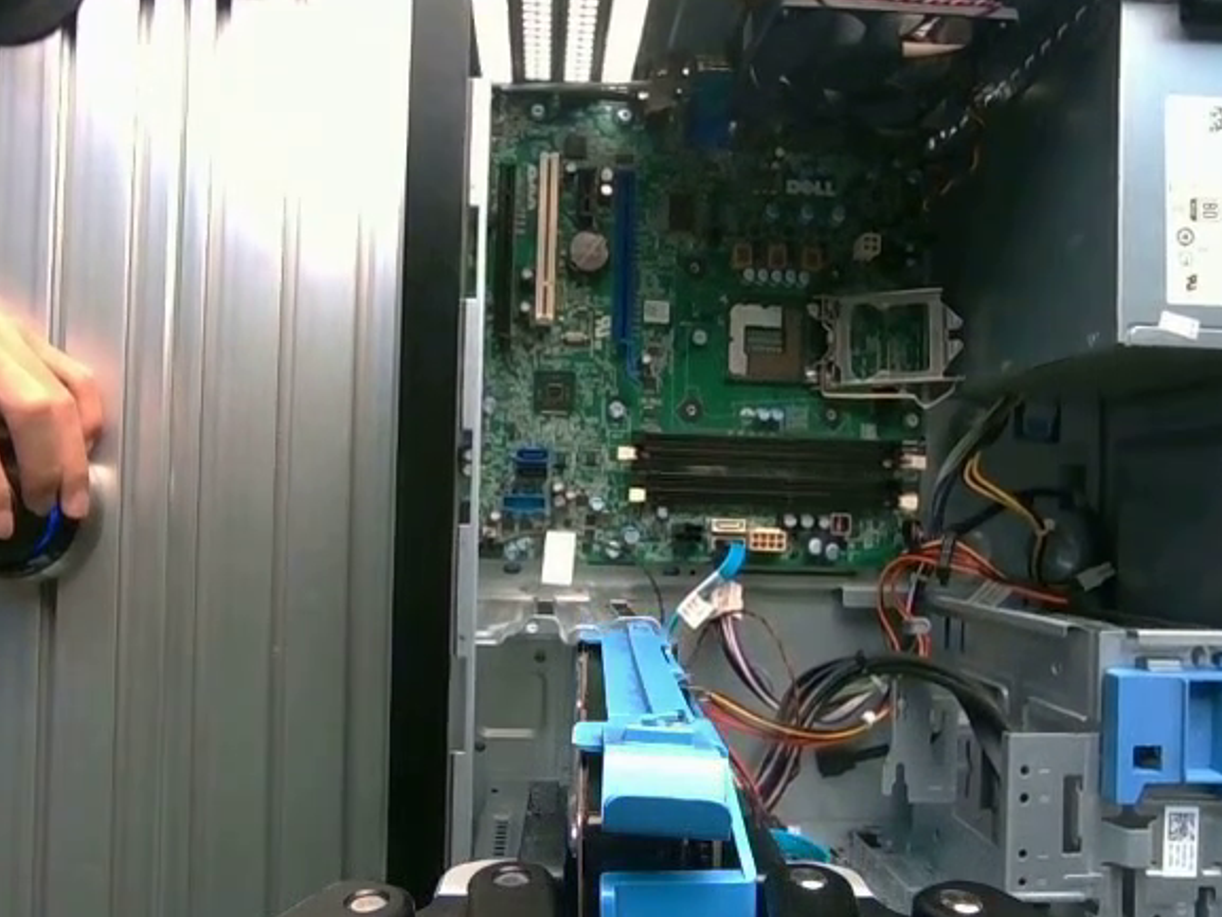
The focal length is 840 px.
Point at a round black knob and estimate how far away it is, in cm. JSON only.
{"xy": [3, 9], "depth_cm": 42.9}
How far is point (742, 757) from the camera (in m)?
0.420
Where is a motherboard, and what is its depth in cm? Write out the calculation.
Pixel: (723, 346)
Edges: (711, 558), (729, 143)
Size in the image = √((729 - 711)² + (558 - 143)²) = 415 px
Physical size ≈ 21.8 cm
Distance = focal length × physical size / size in the image = 840 × 21.8 / 415 = 44.1 cm
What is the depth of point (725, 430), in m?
0.438
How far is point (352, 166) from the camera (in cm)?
44.7
